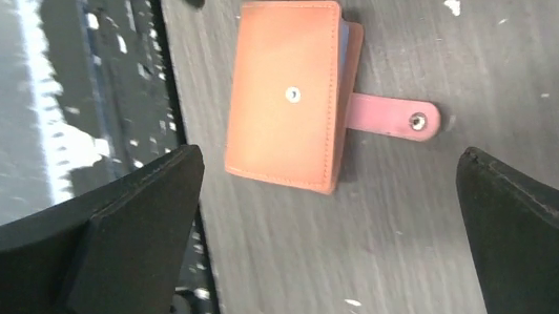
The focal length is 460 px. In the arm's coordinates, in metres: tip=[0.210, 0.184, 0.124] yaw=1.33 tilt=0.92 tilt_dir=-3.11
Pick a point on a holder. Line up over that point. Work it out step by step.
Holder: pixel (327, 186)
Where the gripper would land: (395, 134)
Offset right in the image ≈ -0.035 m
Offset up in the image ≈ -0.028 m
Image right, in the arm's axes = (cos(yaw), sin(yaw)) = (cos(1.33), sin(1.33)) = (0.238, 0.971)
Image up, in the arm's axes = (-sin(yaw), cos(yaw)) = (-0.971, 0.238)
Move = offset right * image right + offset up * image up = -0.035 * (0.238, 0.971) + (-0.028) * (-0.971, 0.238) = (0.019, -0.041) m
Goal = tip + move = (0.210, 0.184) + (0.019, -0.041) = (0.229, 0.143) m
Distance to move = sqrt(0.019^2 + (-0.041)^2) = 0.045 m
Lined up to begin with (within 0.02 m)? 0.045 >= 0.02, so no
